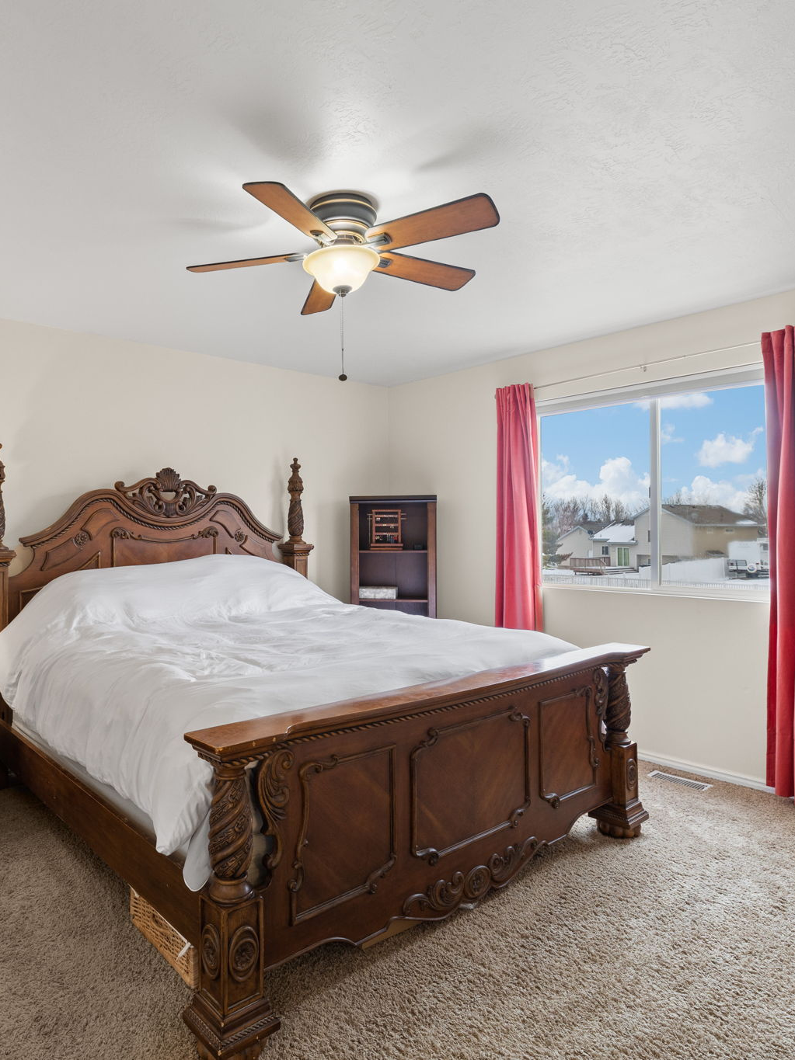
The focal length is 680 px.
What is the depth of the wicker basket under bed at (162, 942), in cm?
206.2
